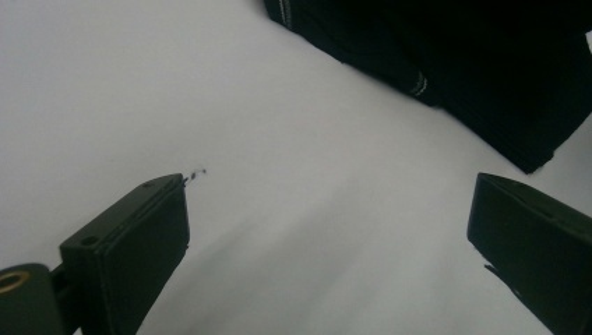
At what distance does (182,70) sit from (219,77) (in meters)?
0.023

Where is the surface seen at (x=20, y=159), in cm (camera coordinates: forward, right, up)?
(12.8, -11.7, 0.3)

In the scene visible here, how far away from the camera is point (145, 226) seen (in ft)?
0.223

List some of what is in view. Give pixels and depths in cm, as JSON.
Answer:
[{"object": "garment", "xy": [447, 56], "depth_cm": 20.5}]

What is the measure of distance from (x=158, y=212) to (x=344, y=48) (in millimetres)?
188

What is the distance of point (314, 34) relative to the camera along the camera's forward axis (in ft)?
0.738

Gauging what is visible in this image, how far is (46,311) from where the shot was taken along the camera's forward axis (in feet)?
0.157

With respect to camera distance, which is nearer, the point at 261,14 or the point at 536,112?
the point at 536,112

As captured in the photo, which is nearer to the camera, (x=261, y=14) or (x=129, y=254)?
(x=129, y=254)

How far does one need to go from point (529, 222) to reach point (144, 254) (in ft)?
0.293

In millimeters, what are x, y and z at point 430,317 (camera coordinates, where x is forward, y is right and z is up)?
(122, 55, -61)

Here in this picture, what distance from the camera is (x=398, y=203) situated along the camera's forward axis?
0.154m

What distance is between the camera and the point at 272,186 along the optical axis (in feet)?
0.475

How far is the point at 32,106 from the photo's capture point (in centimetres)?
14.5

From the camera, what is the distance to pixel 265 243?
0.127m

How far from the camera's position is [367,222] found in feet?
0.470

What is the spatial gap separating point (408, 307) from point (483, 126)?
141 millimetres

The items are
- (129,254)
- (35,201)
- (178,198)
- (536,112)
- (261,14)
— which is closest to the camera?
(129,254)
